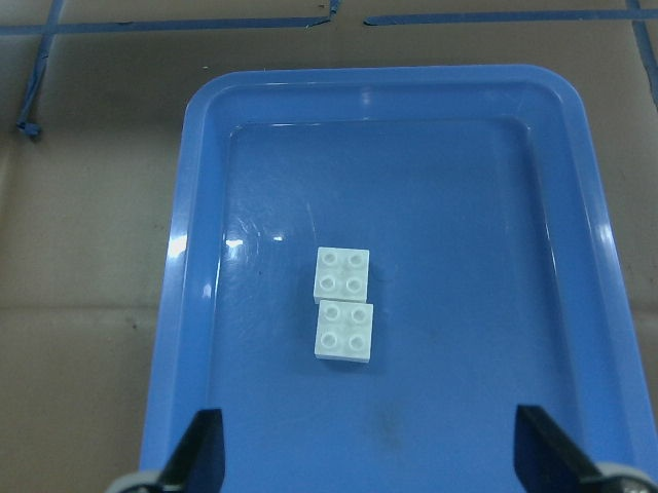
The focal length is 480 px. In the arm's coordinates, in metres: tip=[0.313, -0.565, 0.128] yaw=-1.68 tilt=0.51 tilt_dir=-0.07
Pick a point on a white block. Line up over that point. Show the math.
White block: pixel (343, 336)
Going straight down, the gripper lands at: (358, 430)
Error right in the picture ≈ -0.008 m
Error up in the picture ≈ 0.050 m
Picture right, in the arm's axes = (cos(yaw), sin(yaw)) = (cos(-1.68), sin(-1.68)) = (-0.109, -0.994)
Picture up, in the arm's axes = (-sin(yaw), cos(yaw)) = (0.994, -0.109)
Move = error right · picture right + error up · picture up = -0.008 · (-0.109, -0.994) + 0.050 · (0.994, -0.109) = (0.051, 0.003) m
Goal = tip + move = (0.313, -0.565) + (0.051, 0.003) = (0.364, -0.562) m
Length of the move = √(0.051² + 0.003²) = 0.051 m
Lined up before moving (within 0.02 m)? 0.051 ≥ 0.02, so no
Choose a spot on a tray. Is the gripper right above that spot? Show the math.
Tray: pixel (455, 172)
Going straight down, the gripper lands at: (358, 430)
Error right in the picture ≈ 0.072 m
Error up in the picture ≈ 0.166 m
Picture right, in the arm's axes = (cos(yaw), sin(yaw)) = (cos(-1.68), sin(-1.68)) = (-0.109, -0.994)
Picture up, in the arm's axes = (-sin(yaw), cos(yaw)) = (0.994, -0.109)
Move = error right · picture right + error up · picture up = 0.072 · (-0.109, -0.994) + 0.166 · (0.994, -0.109) = (0.157, -0.090) m
Goal = tip + move = (0.313, -0.565) + (0.157, -0.090) = (0.470, -0.655) m
Length of the move = √(0.157² + (-0.090)²) = 0.181 m
Lined up (within 0.02 m)? 0.181 ≥ 0.02, so no
